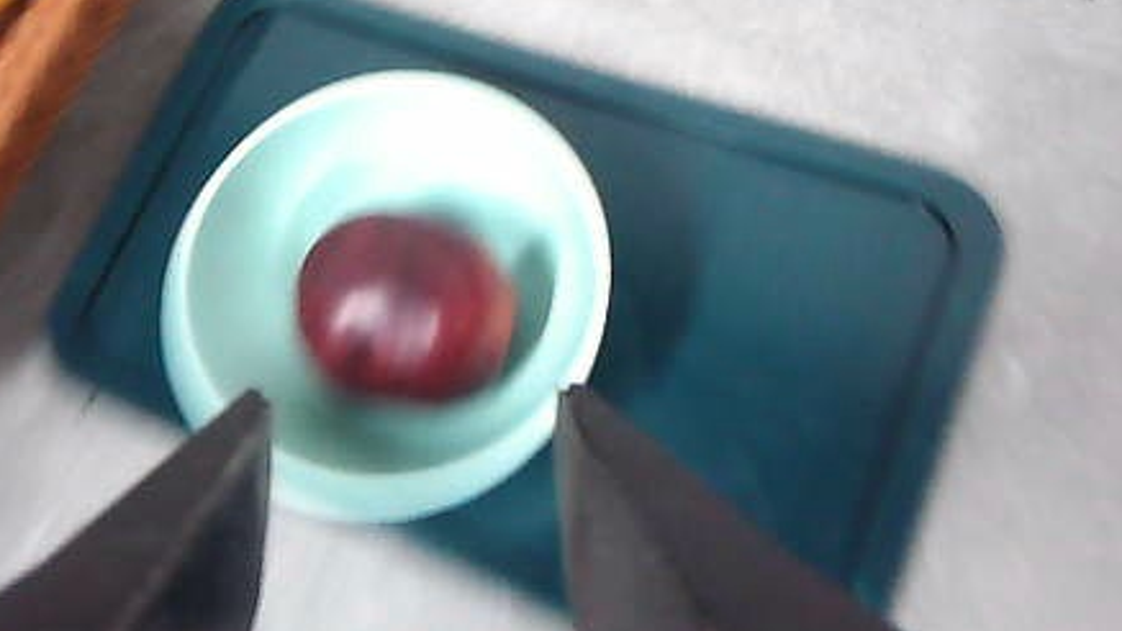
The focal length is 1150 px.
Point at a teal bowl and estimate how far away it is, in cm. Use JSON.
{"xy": [240, 252], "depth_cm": 34.0}
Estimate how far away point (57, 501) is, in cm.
36.7
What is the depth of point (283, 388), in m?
0.332
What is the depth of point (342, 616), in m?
0.335
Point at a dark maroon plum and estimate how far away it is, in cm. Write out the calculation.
Position in the image: (406, 306)
Edges: (295, 300), (515, 318)
Span in the image = √((515 − 295)² + (318 − 300)²) = 221 px
Real span ≈ 6.1 cm
Distance = focal length × real span / span in the image = 1150 × 6.1 / 221 = 31.7 cm
